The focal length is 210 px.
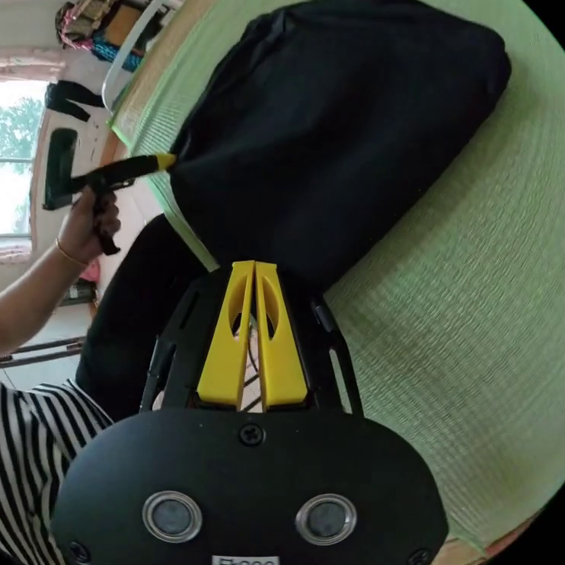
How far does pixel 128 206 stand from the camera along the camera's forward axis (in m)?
1.978

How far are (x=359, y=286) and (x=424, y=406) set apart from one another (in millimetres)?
146

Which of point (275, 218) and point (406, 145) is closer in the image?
point (406, 145)

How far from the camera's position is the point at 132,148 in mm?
422

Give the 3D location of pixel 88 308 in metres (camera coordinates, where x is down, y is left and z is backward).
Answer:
(0.508, 3.370, -2.803)

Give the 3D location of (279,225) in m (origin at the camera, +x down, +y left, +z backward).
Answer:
(-0.062, 0.003, -0.233)

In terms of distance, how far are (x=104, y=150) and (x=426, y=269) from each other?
11.836 ft

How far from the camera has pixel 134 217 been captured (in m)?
1.907

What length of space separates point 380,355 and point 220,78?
0.463 metres

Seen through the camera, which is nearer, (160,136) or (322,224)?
(322,224)

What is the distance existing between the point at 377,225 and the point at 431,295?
0.275ft

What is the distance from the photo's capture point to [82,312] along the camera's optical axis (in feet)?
8.676

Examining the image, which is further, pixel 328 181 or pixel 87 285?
pixel 87 285

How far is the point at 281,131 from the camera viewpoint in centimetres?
21.4

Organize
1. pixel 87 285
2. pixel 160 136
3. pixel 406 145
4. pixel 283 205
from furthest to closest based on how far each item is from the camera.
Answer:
pixel 87 285 → pixel 160 136 → pixel 283 205 → pixel 406 145

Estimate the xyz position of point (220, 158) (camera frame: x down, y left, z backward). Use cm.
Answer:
(-16.4, 8.0, -24.9)

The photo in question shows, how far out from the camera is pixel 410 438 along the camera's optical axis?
0.597 feet

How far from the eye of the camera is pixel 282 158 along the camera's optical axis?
0.718 ft

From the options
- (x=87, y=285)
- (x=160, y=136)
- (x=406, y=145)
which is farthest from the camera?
(x=87, y=285)

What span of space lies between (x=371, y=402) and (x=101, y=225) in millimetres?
450

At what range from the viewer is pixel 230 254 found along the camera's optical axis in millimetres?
261

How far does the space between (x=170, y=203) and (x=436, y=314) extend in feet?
1.358

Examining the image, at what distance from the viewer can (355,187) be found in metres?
0.189
